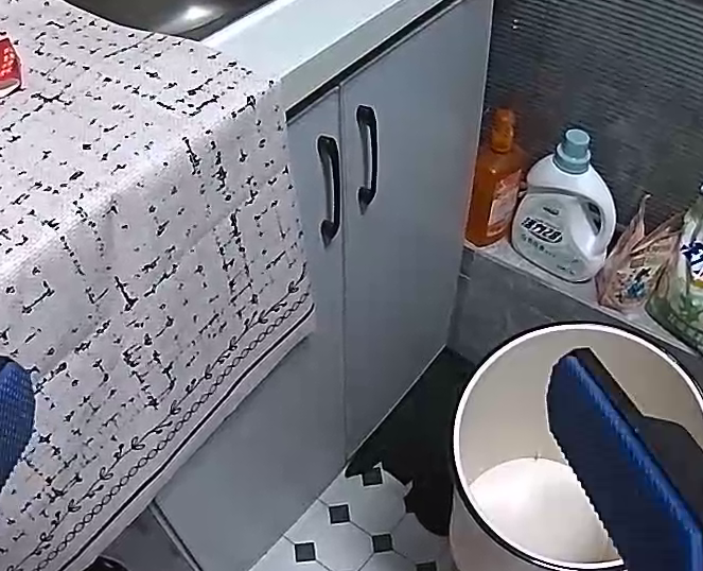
What is the depth value of point 663,342?
[A] 99 cm
[B] 622 cm
[C] 338 cm
[D] 183 cm
A
What's the distance from my viewpoint to point 687,137?
[A] 89 cm
[B] 161 cm
[C] 49 cm
[D] 290 cm
A
What's the distance to point 163,420 from the camera position?
[A] 247 cm
[B] 116 cm
[C] 54 cm
[D] 25 cm
C
Point 517,133 vs point 98,88: is the first one nearer the camera?
[A] No
[B] Yes
A
Determine whether point 574,415 is positioned at a distance of less than 5.9 cm from the camera.
[A] No
[B] Yes
A
Point 549,533 — depth?
[A] 14 cm
[B] 68 cm
[C] 31 cm
[D] 6 cm
B
